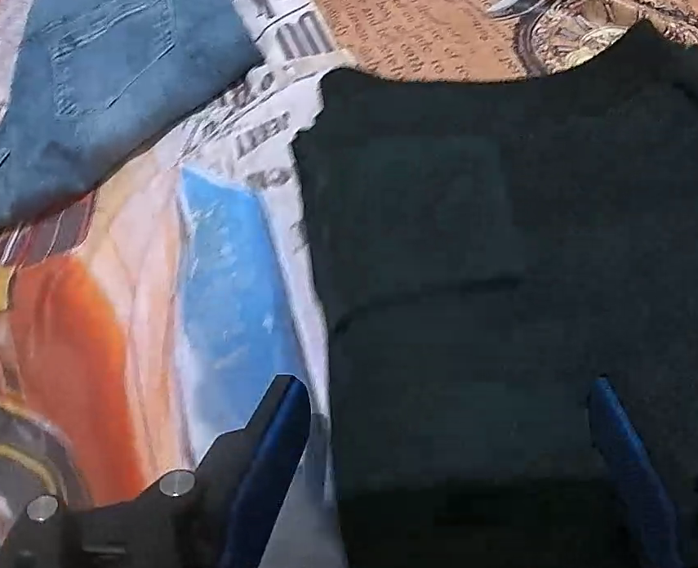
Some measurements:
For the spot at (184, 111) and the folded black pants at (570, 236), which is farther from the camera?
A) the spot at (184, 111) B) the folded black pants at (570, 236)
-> A
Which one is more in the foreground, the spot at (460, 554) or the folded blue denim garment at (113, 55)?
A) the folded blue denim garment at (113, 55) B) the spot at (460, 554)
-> B
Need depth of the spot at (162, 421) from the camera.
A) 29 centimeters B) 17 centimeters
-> B
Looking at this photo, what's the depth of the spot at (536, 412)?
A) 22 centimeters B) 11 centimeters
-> B
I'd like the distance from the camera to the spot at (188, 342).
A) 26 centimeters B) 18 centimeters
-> B
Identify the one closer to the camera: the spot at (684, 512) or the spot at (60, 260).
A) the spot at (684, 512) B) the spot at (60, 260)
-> A
